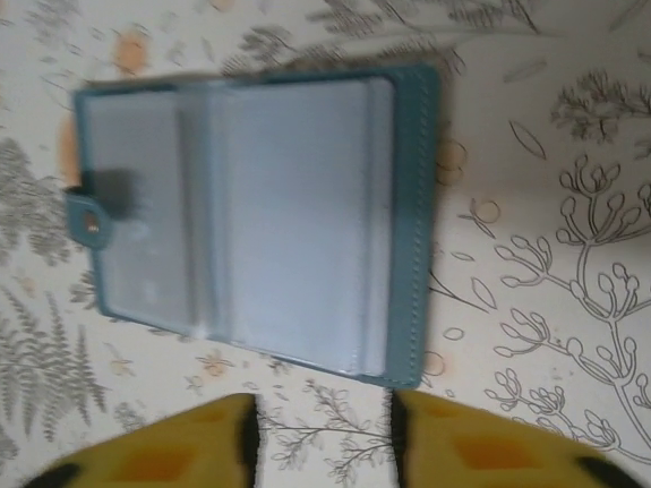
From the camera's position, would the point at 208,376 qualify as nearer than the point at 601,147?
No

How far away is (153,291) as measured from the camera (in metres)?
0.187

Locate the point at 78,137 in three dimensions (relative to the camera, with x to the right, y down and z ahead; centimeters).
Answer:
(-10.8, -4.6, 19.0)

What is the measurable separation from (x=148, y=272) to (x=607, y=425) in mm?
173

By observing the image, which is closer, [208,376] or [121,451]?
[121,451]

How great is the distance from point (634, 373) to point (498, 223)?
2.22 inches

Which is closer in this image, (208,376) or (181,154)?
(181,154)

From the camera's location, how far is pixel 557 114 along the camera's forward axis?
0.396 ft

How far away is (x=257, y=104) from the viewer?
151 mm

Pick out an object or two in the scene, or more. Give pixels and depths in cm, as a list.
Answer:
- card holder (259, 215): 15.8 cm

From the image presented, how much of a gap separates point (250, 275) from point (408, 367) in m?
0.065

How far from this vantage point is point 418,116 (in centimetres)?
13.0

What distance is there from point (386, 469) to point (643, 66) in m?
0.152

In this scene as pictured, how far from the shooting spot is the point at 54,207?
0.713 ft

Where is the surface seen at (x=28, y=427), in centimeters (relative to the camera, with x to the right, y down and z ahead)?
(-18.5, 11.5, 27.1)

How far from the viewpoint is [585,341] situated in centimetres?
12.9

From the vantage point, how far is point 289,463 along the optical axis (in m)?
0.186

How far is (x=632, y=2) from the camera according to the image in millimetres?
109
